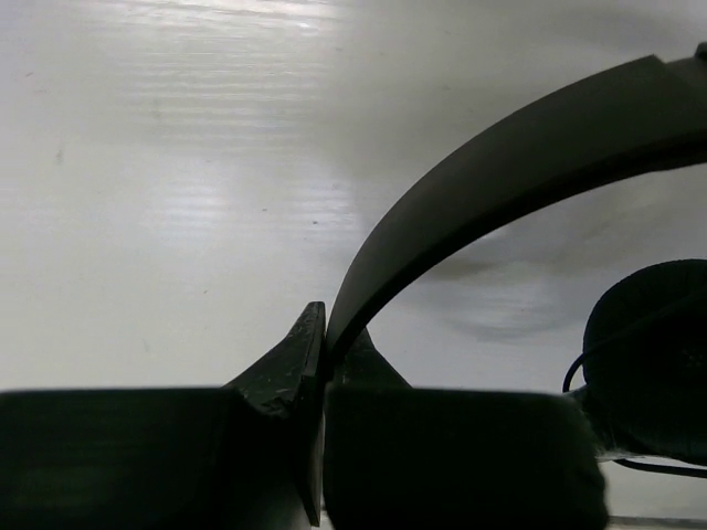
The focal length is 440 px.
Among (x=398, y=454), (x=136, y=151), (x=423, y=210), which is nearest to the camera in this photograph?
(x=398, y=454)

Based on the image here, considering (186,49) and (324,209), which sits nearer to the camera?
(186,49)

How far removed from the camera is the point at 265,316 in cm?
23.2

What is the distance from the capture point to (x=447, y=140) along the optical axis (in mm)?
178

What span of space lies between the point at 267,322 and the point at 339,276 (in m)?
0.050

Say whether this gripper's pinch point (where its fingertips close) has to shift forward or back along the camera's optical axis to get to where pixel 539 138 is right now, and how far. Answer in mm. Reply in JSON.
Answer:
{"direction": "back", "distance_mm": 80}

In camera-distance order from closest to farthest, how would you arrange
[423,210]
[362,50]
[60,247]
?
[423,210], [362,50], [60,247]

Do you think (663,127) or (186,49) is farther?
(186,49)

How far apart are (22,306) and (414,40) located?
0.787 feet

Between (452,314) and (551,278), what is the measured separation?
0.052 metres

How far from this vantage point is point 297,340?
0.360 feet

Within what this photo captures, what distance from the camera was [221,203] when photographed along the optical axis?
19.6 centimetres

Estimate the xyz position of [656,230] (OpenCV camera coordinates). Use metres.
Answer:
(0.140, -0.018, 0.198)

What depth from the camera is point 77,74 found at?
0.167 metres

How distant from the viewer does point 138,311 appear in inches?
9.17

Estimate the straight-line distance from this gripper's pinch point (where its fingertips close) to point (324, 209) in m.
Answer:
0.065

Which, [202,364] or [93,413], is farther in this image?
[202,364]

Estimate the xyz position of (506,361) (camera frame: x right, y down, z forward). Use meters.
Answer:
(0.087, 0.052, 0.245)

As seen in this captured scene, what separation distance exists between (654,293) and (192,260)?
199 mm

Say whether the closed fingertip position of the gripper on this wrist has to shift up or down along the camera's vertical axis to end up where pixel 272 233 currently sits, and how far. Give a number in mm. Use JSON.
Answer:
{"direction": "up", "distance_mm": 33}

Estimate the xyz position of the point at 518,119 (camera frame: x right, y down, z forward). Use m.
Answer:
(0.029, -0.026, 0.075)

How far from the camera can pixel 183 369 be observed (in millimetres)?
256

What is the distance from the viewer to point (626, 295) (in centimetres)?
16.4

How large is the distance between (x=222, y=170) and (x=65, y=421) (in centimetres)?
16.8

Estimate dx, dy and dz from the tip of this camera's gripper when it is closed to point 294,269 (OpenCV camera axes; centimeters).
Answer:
(-2.3, -1.6, 6.6)

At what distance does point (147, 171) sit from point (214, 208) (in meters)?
0.032

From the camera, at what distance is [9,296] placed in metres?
0.230
